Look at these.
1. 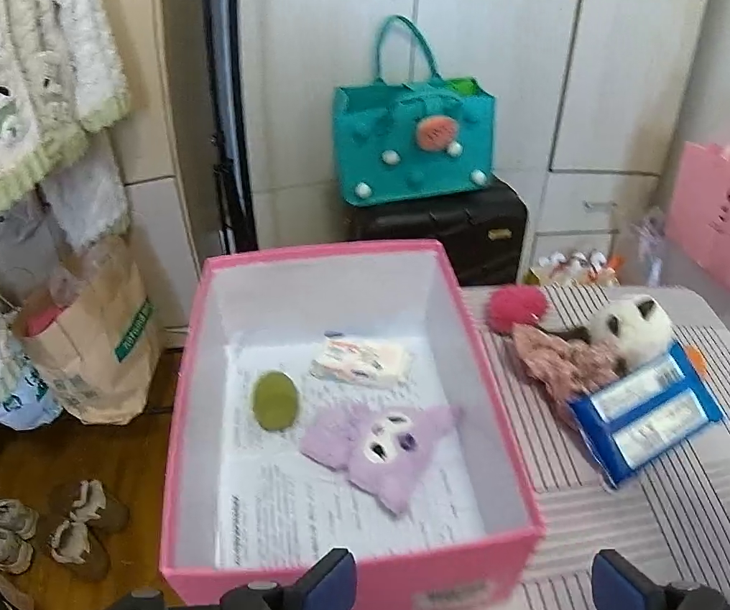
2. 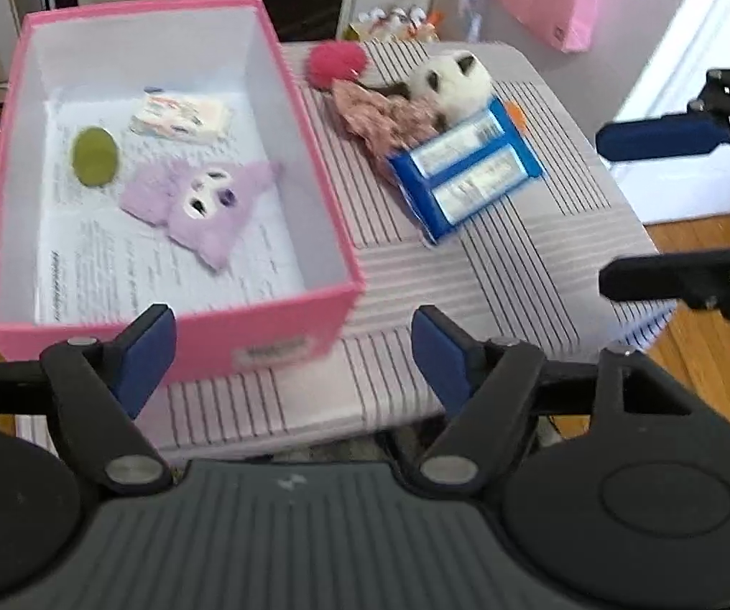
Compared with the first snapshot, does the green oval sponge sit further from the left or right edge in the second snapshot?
right
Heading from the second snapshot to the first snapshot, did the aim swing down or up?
up
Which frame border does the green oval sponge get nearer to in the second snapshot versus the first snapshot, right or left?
left
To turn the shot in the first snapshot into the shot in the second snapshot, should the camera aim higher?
no
